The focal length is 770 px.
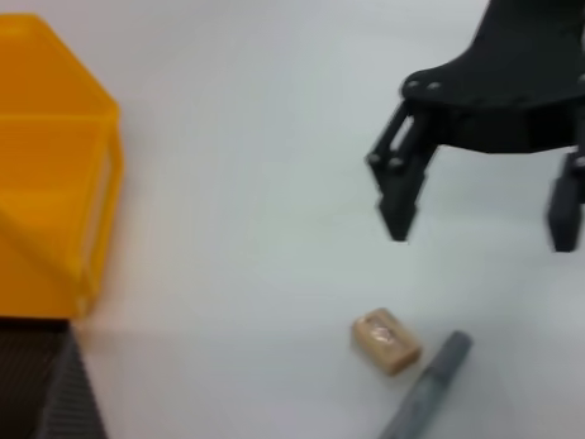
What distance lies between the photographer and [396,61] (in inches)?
24.23

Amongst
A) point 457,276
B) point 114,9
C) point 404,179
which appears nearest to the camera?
point 404,179

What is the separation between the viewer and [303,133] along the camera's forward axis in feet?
1.79

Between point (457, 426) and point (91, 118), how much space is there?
269 mm

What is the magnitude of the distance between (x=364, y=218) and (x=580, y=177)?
0.752 feet

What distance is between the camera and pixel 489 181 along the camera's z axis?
51.2 cm

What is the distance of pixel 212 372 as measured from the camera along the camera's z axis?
1.315 ft

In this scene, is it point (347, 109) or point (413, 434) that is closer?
point (413, 434)

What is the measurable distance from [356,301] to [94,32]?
35.5 centimetres

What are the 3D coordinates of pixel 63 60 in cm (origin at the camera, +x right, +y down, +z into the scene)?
(-12.9, -9.0, 43.5)

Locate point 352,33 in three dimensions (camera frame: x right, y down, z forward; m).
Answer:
(0.050, -0.155, 0.645)

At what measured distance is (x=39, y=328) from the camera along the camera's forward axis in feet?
0.94

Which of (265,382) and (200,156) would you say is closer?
(265,382)

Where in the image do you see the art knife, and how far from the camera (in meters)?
(400, 429), 0.365 meters

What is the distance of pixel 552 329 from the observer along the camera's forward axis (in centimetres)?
42.3

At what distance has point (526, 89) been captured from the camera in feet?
0.96

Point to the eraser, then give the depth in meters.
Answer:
(386, 343), 0.401 meters

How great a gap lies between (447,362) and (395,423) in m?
0.04

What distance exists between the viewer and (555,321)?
427 millimetres
